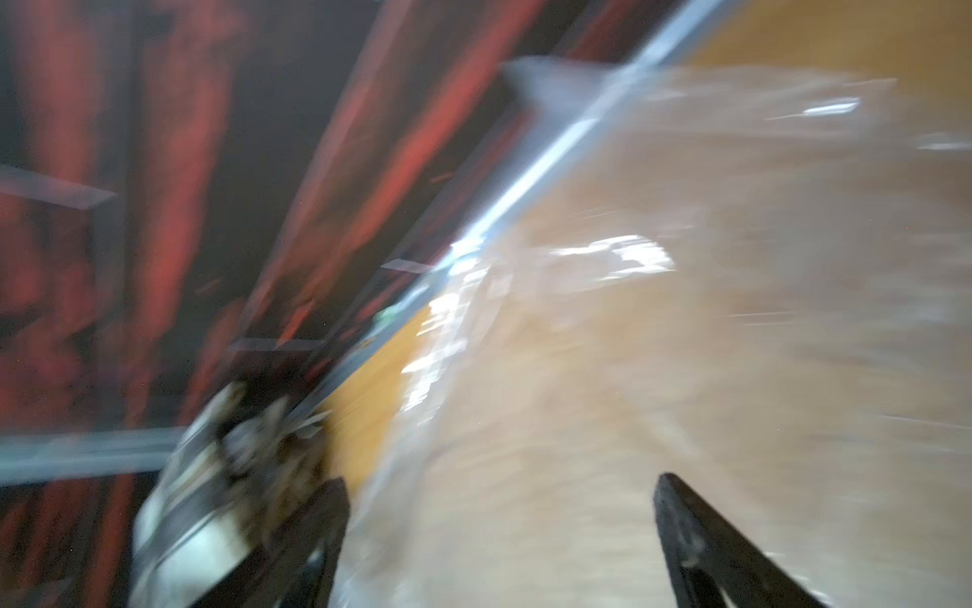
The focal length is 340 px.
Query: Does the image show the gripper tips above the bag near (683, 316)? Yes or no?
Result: No.
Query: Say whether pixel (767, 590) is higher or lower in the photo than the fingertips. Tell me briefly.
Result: In the photo, pixel (767, 590) appears lower than the fingertips.
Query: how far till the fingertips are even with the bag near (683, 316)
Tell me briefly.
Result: Around 10.8 centimetres to go.
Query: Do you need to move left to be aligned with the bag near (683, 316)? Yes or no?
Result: no
